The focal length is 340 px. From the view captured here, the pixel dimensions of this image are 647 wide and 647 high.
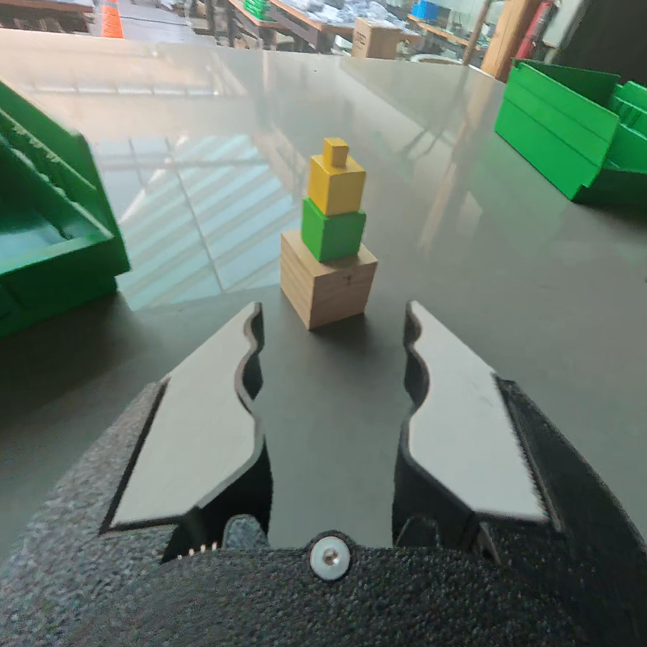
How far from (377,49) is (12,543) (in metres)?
2.718

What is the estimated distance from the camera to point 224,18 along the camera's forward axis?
16.234 ft

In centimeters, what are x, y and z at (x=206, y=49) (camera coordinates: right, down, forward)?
(-23.9, -56.5, 75.8)

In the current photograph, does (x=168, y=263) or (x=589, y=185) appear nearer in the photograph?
(x=168, y=263)

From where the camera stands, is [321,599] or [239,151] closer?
[321,599]

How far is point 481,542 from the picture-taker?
0.193ft

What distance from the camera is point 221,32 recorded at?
492.8 centimetres

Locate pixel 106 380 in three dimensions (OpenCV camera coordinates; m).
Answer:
(-0.128, 0.035, 0.209)

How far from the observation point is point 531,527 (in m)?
0.057

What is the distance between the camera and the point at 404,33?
2.324m

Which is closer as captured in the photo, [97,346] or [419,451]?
[419,451]

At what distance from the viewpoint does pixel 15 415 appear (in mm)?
189

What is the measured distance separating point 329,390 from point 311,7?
2.988m

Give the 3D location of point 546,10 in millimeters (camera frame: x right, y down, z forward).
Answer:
(1282, -1785, 2003)

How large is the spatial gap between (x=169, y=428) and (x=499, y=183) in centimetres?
53.5

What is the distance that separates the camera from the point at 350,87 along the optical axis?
710mm

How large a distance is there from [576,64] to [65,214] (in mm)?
1323

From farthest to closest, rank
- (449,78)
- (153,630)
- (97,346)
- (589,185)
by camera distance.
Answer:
(449,78) > (589,185) > (97,346) > (153,630)

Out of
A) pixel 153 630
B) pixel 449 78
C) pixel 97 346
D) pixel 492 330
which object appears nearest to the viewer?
pixel 153 630

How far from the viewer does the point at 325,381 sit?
0.224m

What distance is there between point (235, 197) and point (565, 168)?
0.444 metres

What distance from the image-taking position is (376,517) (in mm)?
170

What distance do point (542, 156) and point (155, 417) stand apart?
2.048 ft
